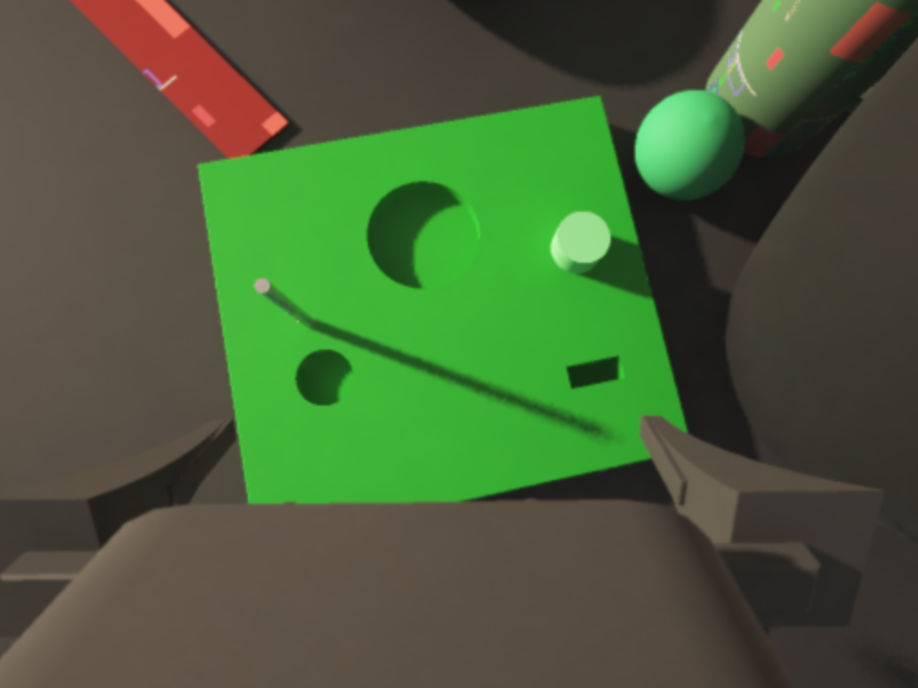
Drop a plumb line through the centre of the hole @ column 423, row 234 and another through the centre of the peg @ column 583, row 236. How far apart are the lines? 6.2 cm
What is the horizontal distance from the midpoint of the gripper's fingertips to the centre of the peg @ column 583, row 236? 9.0 cm
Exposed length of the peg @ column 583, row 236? 1.4 cm
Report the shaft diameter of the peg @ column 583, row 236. 2.0 cm
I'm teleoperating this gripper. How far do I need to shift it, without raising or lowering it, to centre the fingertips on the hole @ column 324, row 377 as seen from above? 5.1 cm
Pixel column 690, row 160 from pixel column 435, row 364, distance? 12.6 cm
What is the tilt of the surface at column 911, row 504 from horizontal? 81 degrees
